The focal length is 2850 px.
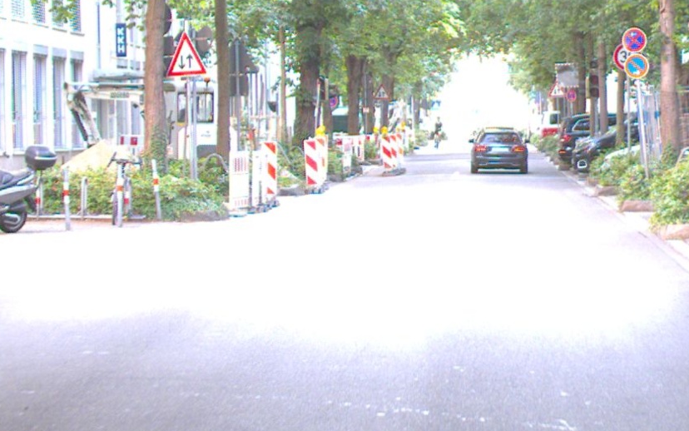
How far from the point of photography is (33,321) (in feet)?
71.7

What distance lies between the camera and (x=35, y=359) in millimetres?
18682

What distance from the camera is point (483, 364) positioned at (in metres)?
17.5

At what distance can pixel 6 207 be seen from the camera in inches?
1639

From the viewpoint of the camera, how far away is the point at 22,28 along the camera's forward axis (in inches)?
2589

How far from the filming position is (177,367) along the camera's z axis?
17.6m

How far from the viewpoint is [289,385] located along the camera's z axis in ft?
53.7
